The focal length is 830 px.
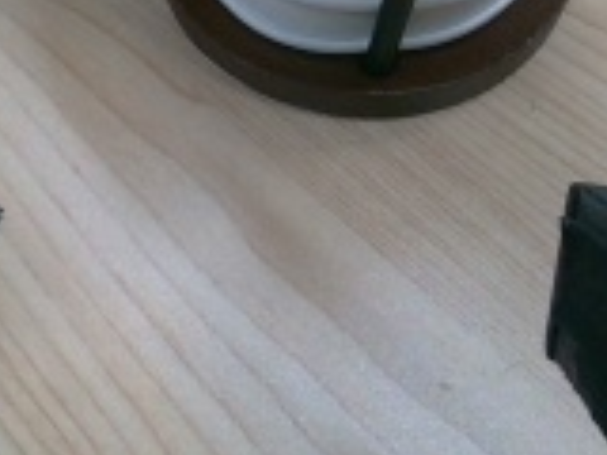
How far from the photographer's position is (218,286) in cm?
18.0

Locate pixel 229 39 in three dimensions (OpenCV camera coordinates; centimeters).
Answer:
(-1.8, -4.5, 19.4)

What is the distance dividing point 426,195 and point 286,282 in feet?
0.126

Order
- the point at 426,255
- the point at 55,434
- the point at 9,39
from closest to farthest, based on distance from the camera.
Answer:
the point at 55,434 < the point at 426,255 < the point at 9,39

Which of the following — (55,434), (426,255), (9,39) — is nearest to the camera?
(55,434)

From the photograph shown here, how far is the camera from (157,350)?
0.569 feet

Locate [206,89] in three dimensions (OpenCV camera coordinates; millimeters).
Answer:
(-24, -34, 201)

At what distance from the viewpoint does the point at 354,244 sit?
0.609 ft

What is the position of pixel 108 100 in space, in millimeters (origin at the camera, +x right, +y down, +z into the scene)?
(-49, -31, 199)

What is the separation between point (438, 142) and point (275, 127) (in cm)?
3.8

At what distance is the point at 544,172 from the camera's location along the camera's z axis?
0.195 metres

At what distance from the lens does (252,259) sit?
183 mm

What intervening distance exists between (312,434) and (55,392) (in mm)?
54

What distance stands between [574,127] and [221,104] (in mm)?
83

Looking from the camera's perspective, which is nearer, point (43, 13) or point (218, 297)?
point (218, 297)

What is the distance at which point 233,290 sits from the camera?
0.590 feet

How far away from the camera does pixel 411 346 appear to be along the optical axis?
177mm

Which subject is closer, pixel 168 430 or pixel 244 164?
pixel 168 430

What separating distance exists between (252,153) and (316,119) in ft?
0.059

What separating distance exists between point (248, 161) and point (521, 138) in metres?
0.064

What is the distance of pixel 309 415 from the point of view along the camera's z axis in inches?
6.68

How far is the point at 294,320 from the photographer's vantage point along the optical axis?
0.583 ft
